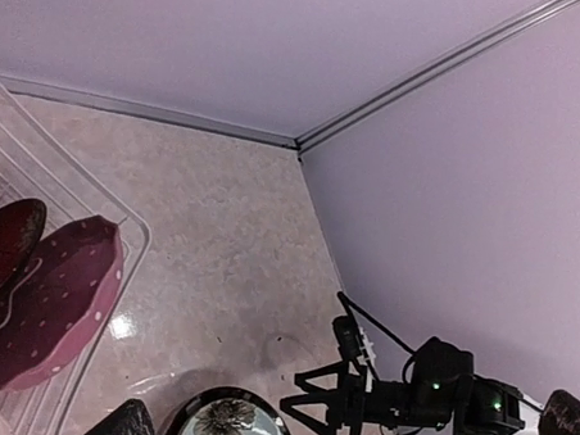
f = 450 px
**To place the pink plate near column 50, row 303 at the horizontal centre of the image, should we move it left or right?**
right

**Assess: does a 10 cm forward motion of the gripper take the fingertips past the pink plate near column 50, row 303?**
no

